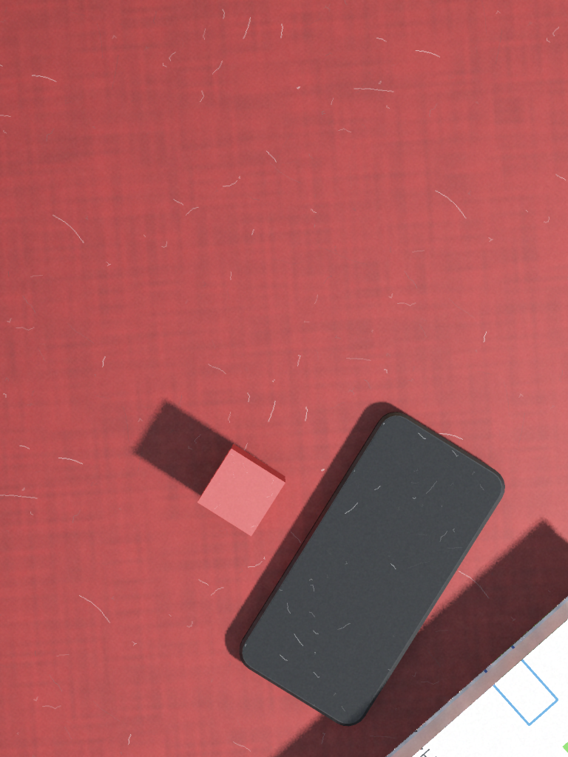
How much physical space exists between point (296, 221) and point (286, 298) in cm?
3.7

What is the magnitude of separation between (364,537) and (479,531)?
0.054 meters

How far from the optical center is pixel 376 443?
0.730m

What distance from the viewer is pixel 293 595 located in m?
0.733

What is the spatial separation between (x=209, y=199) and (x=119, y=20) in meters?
0.095

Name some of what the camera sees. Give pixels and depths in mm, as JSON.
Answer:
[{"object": "phone", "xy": [371, 568], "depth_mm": 732}]

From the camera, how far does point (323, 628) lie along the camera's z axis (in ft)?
2.405

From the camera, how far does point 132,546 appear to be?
740 mm

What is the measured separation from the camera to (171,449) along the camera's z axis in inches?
29.08

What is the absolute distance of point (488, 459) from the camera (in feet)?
2.424

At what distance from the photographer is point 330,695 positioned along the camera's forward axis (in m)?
0.734

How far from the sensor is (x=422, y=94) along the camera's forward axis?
2.405ft

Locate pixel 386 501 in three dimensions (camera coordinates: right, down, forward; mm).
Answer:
(48, 58, 731)

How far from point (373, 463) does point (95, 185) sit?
18.7 cm

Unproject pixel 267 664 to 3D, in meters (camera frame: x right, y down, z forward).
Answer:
(-0.008, 0.136, 0.734)
